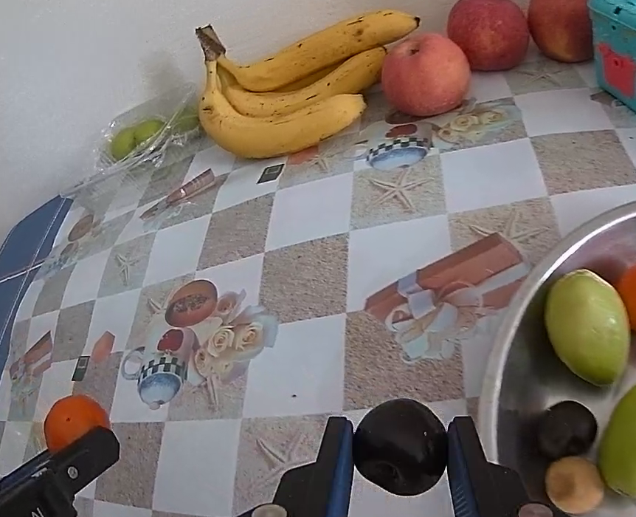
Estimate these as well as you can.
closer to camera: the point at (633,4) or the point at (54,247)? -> point at (633,4)
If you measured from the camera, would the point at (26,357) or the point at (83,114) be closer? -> point at (26,357)
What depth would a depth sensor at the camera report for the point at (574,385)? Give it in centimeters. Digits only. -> 18.4
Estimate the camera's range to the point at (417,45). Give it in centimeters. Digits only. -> 33.0
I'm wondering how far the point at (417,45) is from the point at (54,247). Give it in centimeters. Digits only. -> 51.3
